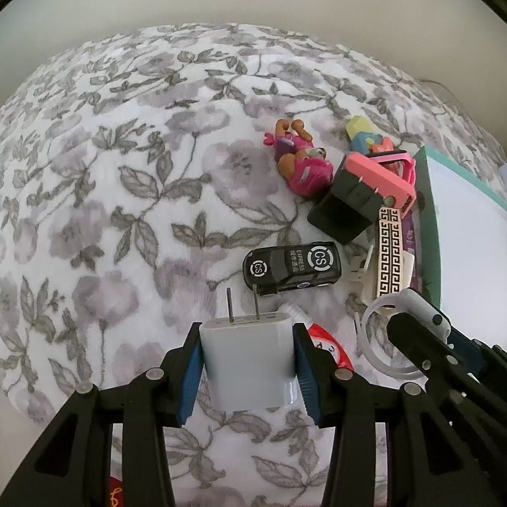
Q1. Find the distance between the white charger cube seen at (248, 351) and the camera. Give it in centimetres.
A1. Roughly 10 cm.

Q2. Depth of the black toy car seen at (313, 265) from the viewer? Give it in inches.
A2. 6 in from the camera.

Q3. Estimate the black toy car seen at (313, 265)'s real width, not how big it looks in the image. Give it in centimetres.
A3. roughly 3 cm

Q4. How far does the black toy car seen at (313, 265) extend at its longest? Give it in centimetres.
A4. close to 7 cm

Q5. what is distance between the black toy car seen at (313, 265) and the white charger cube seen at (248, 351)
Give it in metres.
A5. I'd say 0.08 m.

